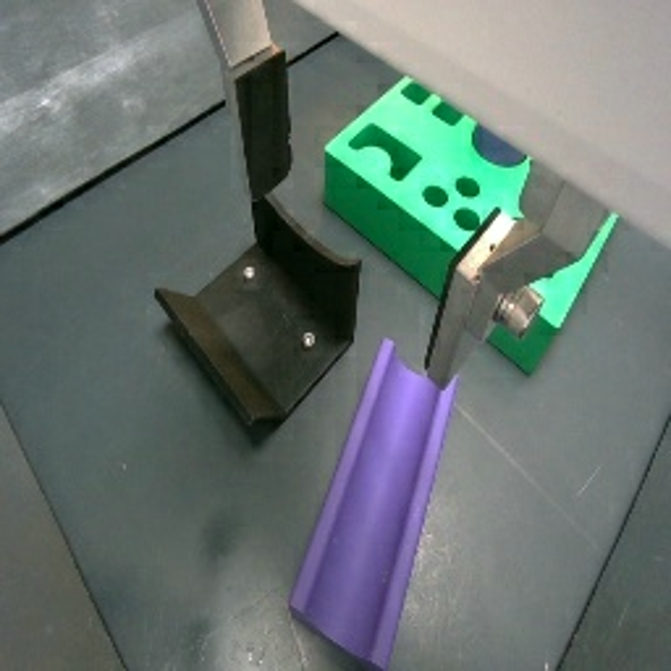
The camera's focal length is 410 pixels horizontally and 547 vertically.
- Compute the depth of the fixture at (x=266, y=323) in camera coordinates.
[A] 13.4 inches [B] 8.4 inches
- A
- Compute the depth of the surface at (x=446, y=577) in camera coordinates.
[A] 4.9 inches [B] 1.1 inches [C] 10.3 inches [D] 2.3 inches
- C
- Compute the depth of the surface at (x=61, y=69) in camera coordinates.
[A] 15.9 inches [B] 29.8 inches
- A
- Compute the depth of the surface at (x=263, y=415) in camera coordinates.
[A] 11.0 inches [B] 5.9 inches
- A
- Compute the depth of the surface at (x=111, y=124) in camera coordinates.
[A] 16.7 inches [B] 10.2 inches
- A
